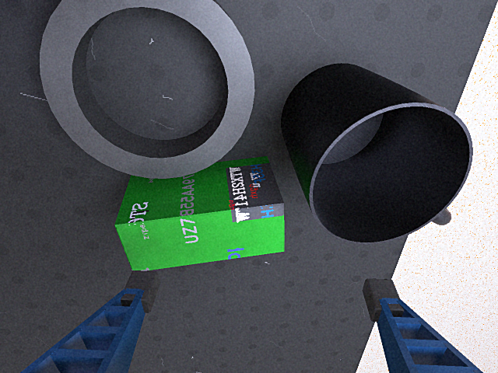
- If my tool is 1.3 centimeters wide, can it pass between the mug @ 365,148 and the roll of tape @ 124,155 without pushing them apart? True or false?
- true
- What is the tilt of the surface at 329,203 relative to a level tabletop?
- 88 deg
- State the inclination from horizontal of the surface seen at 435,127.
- 88 deg
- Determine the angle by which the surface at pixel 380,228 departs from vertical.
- 1 deg
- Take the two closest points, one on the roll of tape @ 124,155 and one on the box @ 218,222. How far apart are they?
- 0.6 centimeters
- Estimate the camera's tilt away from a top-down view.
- 34 deg
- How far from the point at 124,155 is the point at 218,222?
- 6.5 centimeters
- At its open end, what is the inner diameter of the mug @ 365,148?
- 7.2 centimeters
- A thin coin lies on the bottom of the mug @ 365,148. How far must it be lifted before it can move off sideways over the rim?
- 7.6 centimeters
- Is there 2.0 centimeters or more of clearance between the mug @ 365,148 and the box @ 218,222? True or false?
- false
